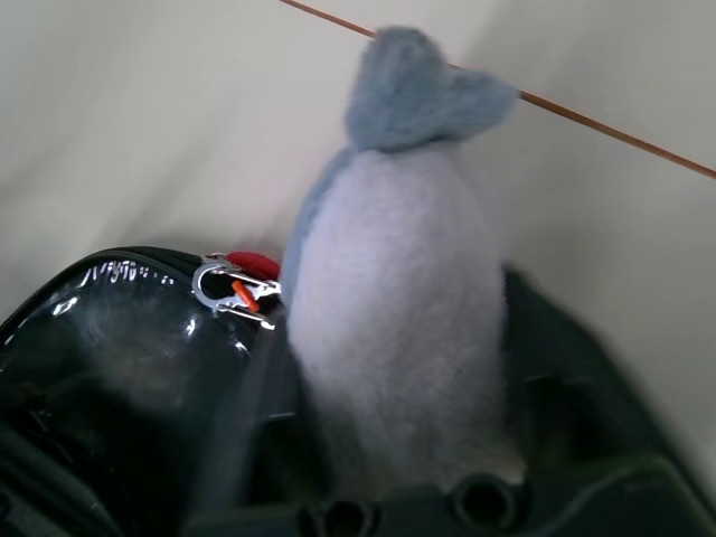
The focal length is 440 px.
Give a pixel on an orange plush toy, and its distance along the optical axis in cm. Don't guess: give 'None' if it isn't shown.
None
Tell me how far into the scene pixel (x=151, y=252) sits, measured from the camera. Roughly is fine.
16cm.
